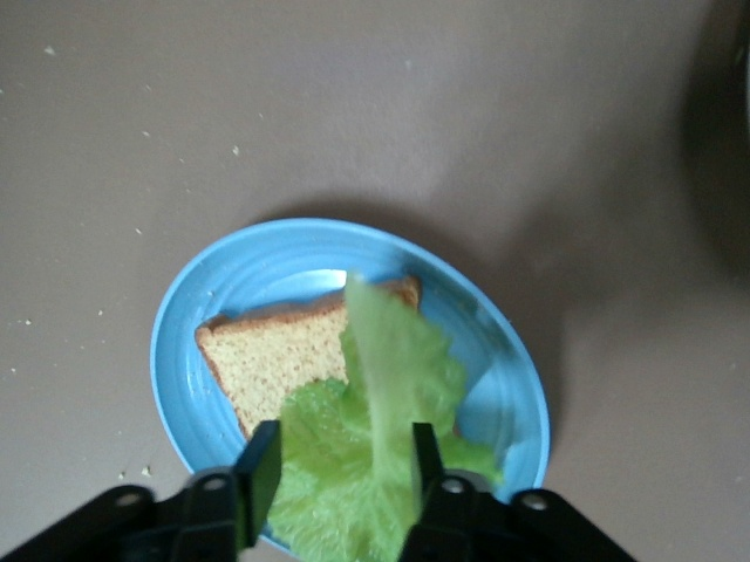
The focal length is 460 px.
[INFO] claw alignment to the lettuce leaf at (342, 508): 3 millimetres to the left, 30 millimetres down
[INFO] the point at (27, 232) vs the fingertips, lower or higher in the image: higher
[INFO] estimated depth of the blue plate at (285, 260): 208 millimetres
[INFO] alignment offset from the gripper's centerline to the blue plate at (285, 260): 31 millimetres to the left, 64 millimetres up
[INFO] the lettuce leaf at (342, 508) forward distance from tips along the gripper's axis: 9 millimetres
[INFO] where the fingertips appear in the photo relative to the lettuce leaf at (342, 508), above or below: above
